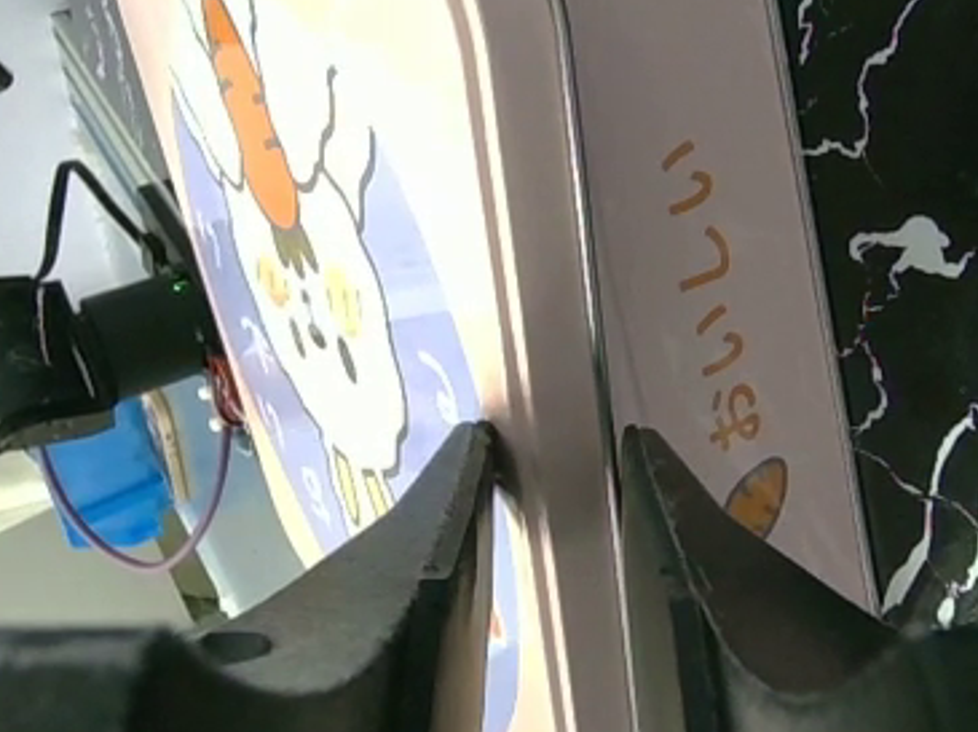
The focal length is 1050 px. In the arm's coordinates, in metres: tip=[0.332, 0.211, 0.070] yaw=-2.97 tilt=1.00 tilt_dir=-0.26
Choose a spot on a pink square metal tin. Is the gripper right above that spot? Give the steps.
Pink square metal tin: at (735, 138)
Where the gripper would land: (716, 380)
Offset right in the picture ~ -0.011 m
Offset up in the picture ~ 0.034 m
Picture right, in the arm's axes = (cos(yaw), sin(yaw)) = (cos(-2.97), sin(-2.97)) = (-0.985, -0.171)
Picture up, in the arm's axes = (-sin(yaw), cos(yaw)) = (0.171, -0.985)
Move = offset right * picture right + offset up * picture up = -0.011 * (-0.985, -0.171) + 0.034 * (0.171, -0.985) = (0.017, -0.032) m
Goal = tip + move = (0.332, 0.211) + (0.017, -0.032) = (0.349, 0.179) m
Length of the move = sqrt(0.017**2 + (-0.032)**2) = 0.036 m
Lined up (within 0.02 m)? 0.036 >= 0.02, so no
